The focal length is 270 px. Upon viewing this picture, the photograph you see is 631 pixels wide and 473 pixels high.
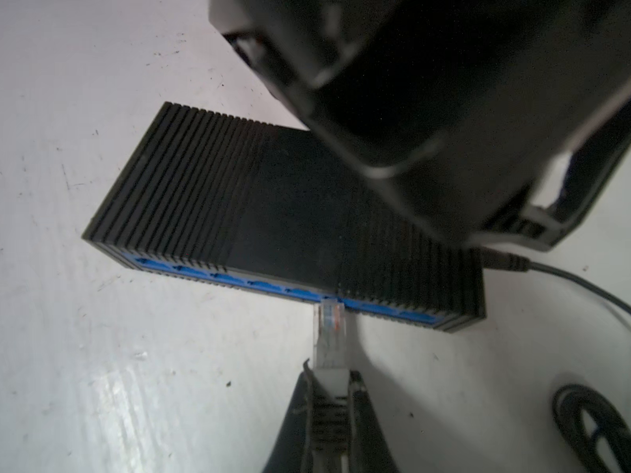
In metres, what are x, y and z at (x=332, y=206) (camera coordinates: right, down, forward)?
(0.007, -0.011, 0.104)

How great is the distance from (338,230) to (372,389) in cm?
5.8

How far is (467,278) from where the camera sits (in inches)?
3.58

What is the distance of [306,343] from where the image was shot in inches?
4.21

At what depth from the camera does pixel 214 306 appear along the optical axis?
11.3cm

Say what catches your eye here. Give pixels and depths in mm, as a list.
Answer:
- plug (330, 327): 95 mm
- switch (240, 213): 101 mm

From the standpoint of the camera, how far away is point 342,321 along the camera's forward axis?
0.314 ft

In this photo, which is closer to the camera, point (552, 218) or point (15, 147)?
point (552, 218)

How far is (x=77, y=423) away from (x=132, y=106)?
0.147m

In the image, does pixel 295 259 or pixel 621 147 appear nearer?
pixel 621 147

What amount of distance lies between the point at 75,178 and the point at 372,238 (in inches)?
5.80

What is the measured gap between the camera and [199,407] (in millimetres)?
98

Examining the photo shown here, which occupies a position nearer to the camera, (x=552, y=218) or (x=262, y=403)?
(x=552, y=218)

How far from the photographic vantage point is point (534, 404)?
3.85 inches

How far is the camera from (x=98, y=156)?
0.143 meters

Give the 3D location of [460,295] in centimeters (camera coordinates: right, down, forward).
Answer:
(5.0, 1.9, 8.9)

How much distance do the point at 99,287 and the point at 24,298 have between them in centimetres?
2.8

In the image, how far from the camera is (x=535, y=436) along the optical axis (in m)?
0.094
